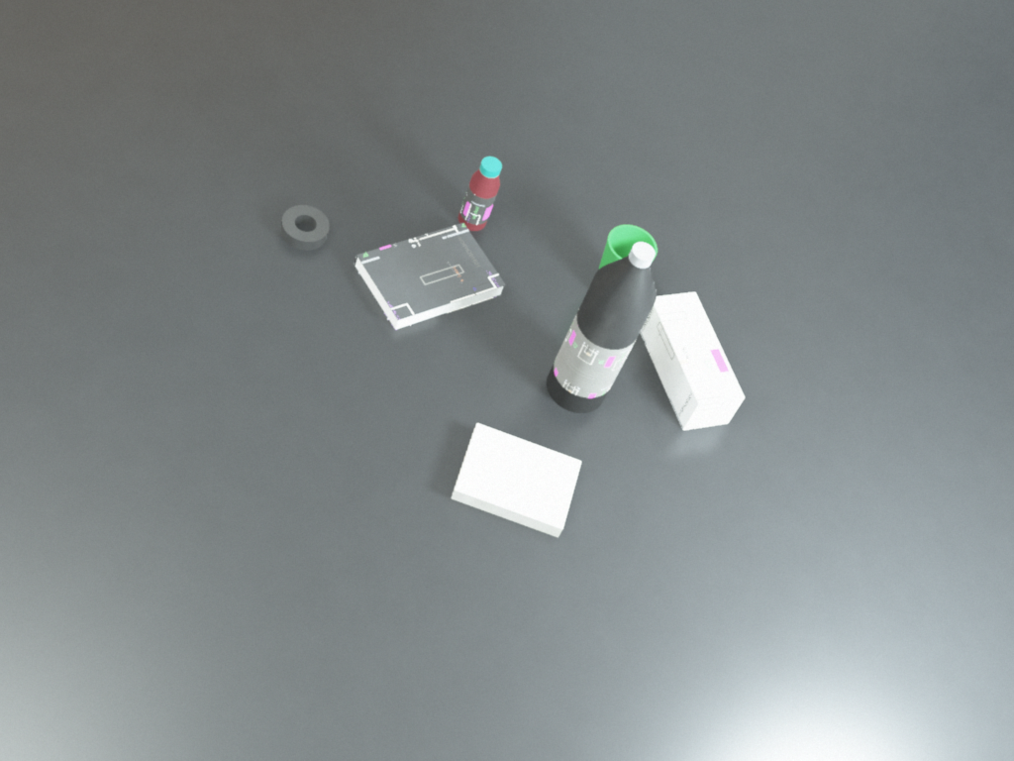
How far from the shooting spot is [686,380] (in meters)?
2.269

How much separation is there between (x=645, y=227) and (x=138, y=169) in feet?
2.559

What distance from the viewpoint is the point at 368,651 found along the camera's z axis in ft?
6.482

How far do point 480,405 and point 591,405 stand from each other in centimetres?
15.9

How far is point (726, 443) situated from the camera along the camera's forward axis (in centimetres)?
230.5

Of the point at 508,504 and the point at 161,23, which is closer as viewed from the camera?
the point at 508,504

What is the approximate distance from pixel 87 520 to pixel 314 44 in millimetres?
944

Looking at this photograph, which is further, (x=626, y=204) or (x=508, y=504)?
(x=626, y=204)

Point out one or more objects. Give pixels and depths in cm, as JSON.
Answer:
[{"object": "bottle", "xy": [480, 194], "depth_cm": 235.3}]

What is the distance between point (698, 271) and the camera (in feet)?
8.156

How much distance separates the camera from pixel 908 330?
2527mm

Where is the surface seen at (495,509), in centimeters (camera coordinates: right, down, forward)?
(-1.5, 17.2, 212.7)

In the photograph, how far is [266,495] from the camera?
2.066 metres

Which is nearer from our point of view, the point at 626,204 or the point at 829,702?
the point at 829,702

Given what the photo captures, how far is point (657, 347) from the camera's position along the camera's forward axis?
2340 mm

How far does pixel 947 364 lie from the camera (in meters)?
2.506

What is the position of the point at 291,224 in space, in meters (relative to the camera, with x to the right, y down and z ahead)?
(-0.312, -0.226, 2.311)

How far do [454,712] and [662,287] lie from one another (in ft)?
2.614
